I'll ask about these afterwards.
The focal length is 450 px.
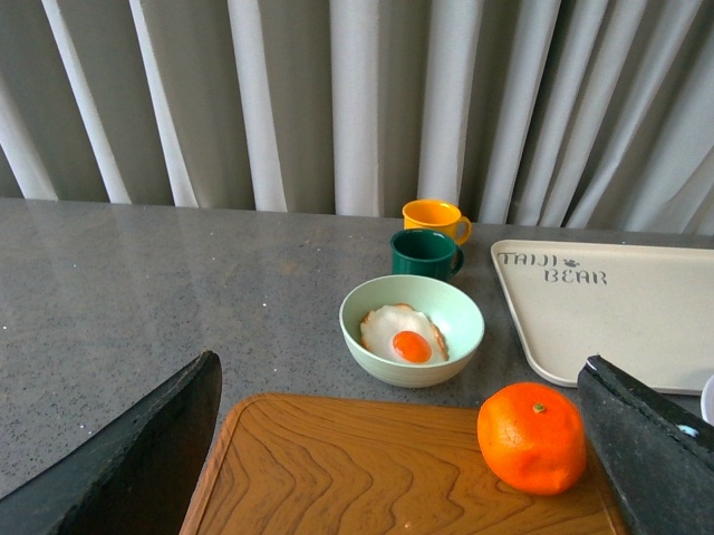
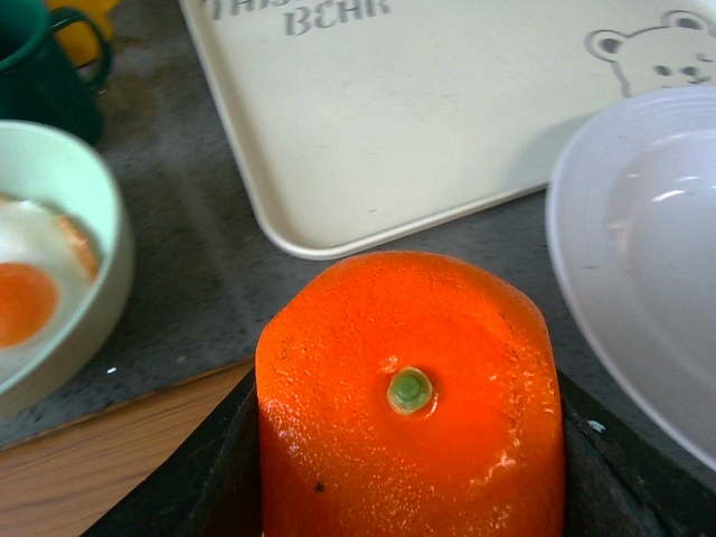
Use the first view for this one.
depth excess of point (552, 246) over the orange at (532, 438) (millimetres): 334
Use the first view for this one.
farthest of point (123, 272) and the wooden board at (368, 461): point (123, 272)
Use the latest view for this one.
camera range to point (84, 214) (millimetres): 208
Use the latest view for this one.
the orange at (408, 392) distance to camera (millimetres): 75
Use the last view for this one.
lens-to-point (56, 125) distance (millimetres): 227
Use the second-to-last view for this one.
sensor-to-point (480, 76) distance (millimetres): 587
